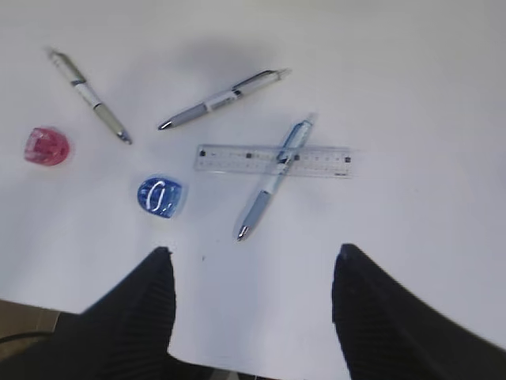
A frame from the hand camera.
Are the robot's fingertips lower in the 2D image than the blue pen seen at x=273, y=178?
Yes.
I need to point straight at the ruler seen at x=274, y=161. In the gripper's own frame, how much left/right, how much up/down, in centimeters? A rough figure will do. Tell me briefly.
Shift 3 centimeters to the right and 8 centimeters down.
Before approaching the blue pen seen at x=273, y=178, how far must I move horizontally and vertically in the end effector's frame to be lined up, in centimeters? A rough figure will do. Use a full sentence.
The gripper should go 3 centimeters to the right and 9 centimeters down.
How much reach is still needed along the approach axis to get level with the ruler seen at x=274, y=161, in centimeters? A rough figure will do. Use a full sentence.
Moving straight along its axis, the tool tip reaches the level of the ruler seen at x=274, y=161 after 27 centimeters.
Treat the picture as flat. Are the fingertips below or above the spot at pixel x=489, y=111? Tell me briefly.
The fingertips appear below the spot at pixel x=489, y=111 in the picture.
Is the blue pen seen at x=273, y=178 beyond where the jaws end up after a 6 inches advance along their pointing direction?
yes
